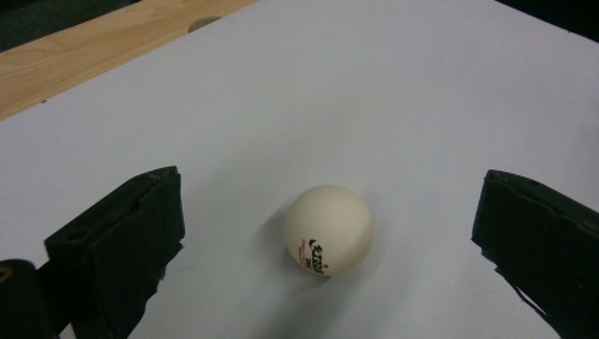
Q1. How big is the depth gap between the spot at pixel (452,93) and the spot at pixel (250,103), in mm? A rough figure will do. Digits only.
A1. 35

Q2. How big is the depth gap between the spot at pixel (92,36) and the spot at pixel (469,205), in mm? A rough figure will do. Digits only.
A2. 80

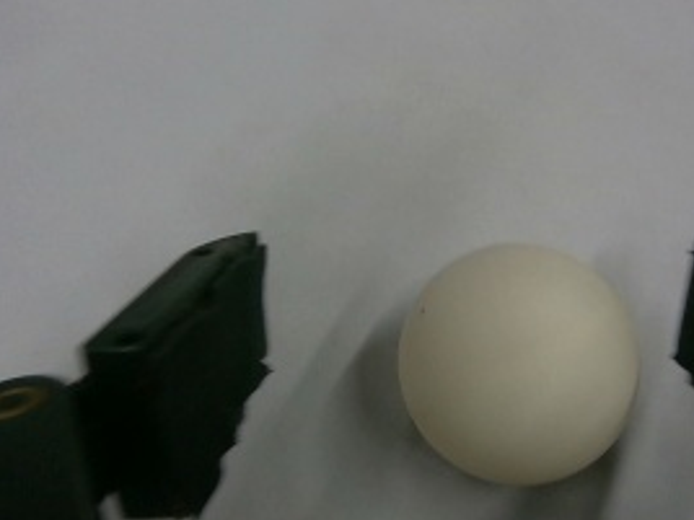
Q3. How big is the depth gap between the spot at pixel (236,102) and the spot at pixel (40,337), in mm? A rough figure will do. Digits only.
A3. 24

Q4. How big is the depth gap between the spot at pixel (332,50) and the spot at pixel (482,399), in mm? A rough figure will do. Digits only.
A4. 74

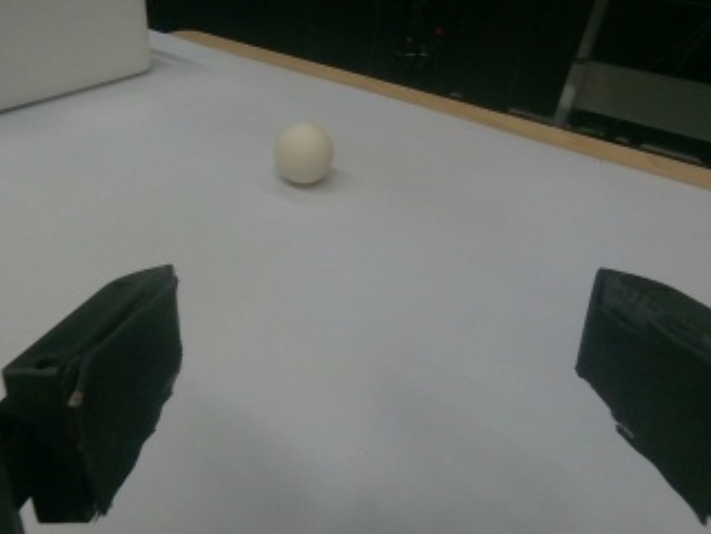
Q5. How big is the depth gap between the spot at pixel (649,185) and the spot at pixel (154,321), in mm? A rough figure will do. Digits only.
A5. 295

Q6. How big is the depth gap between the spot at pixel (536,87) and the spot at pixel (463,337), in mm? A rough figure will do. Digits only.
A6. 1619

